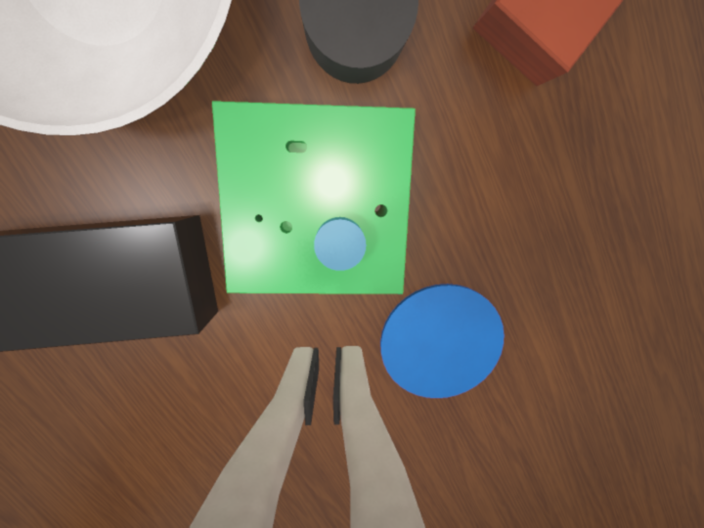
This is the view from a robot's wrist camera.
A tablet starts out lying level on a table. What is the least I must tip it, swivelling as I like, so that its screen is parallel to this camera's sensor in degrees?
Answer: 15
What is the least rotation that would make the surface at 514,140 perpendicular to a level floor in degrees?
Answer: 90
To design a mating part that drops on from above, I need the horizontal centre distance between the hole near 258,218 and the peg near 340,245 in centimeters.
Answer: 4.5
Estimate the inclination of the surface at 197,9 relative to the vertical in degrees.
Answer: 52
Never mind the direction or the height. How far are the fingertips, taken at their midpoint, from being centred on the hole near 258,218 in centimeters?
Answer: 6.2
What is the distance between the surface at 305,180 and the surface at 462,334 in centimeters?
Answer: 14.8
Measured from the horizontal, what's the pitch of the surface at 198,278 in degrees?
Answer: 90
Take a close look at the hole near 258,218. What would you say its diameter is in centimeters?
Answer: 0.4
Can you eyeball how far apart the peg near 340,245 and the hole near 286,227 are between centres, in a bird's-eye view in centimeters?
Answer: 3.0
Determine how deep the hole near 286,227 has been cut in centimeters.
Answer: 0.9
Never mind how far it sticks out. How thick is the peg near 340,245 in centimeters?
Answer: 2.6
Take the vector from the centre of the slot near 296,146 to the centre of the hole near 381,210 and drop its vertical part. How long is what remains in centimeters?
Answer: 5.4
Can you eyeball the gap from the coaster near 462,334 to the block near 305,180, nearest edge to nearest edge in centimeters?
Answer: 1.6
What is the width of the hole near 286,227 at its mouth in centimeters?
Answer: 0.7
